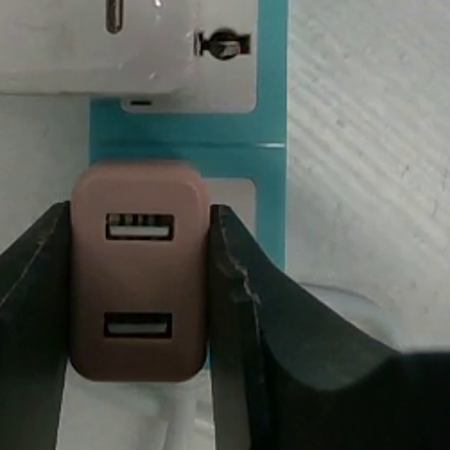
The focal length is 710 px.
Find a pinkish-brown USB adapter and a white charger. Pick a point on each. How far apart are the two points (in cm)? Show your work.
Pinkish-brown USB adapter: at (138, 327), depth: about 12.8 cm
White charger: at (34, 8), depth: about 11.3 cm
Gap in the image plane: about 5.8 cm
Depth gap = 12.8 - 11.3 = 1.5 cm
Straight-line distance = sqrt(gap in the image plane^2 + depth gap^2) = sqrt(5.8^2 + 1.5^2) = 6.0 cm
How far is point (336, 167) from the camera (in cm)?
20.3
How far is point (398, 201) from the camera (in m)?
0.203
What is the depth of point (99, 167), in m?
0.129
